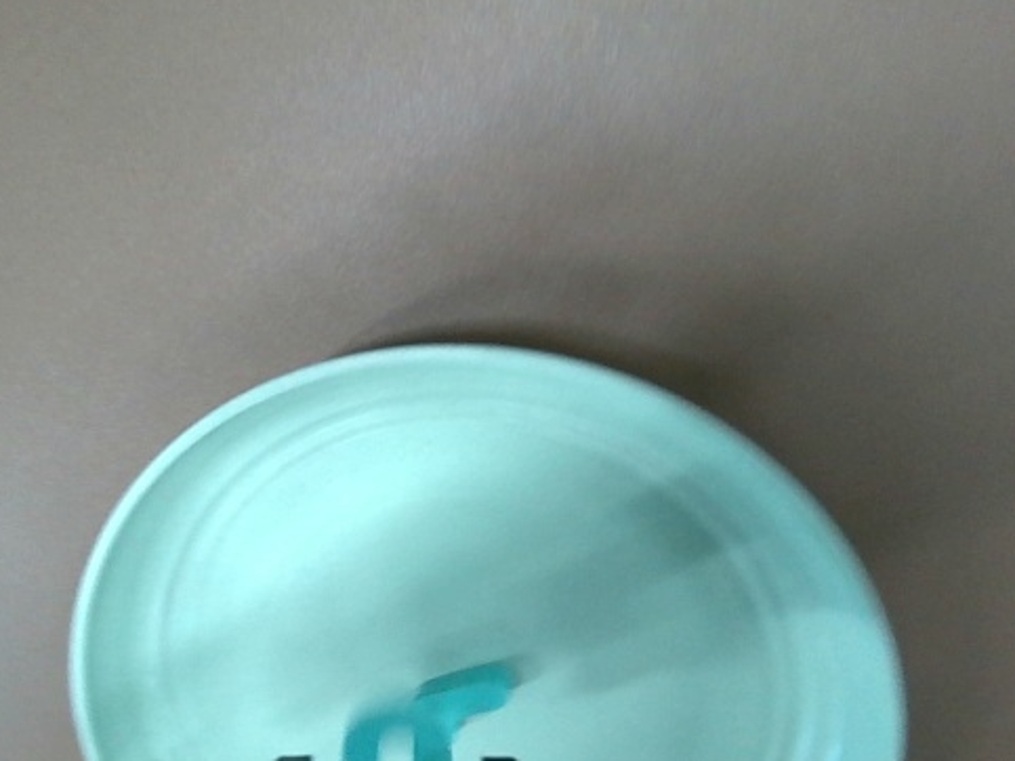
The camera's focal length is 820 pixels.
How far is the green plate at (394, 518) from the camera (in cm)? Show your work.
True size ≈ 19.2 cm
Opposite edges: (75, 720), (876, 600)
Size in the image = √((876 − 75)² + (720 − 600)²) = 810 px
Distance from the camera = focal length × true size ÷ size in the image = 820 × 19.2 ÷ 810 = 19.4 cm
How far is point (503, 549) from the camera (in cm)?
19.7
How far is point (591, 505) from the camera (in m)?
0.188
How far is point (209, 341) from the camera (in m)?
0.195
